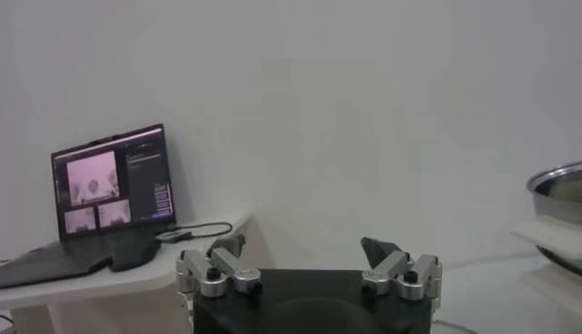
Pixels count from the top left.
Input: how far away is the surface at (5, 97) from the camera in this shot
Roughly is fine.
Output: 35 inches
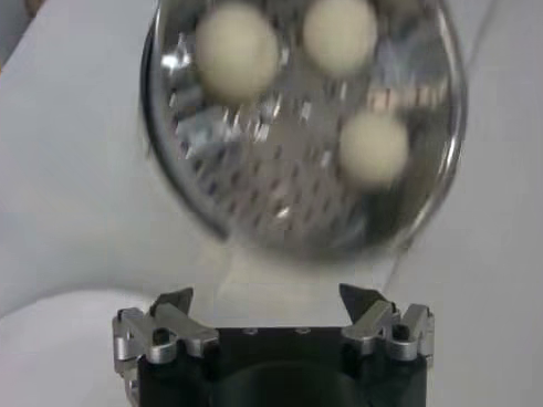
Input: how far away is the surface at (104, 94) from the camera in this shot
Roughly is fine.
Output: 17 inches
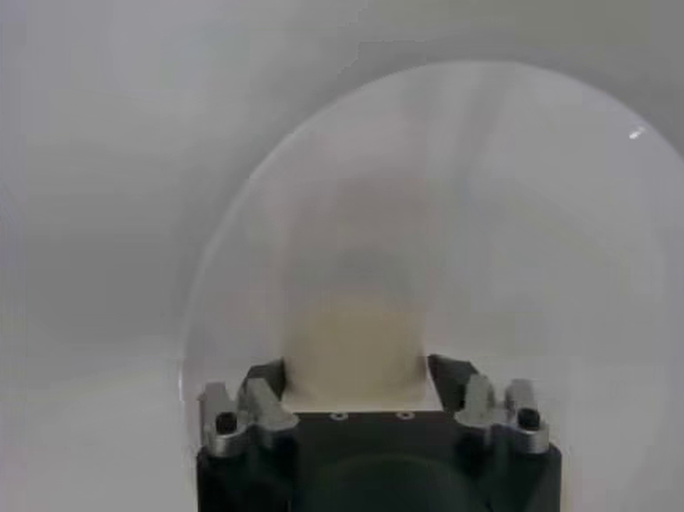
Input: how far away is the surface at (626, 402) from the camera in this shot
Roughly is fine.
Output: 11 inches
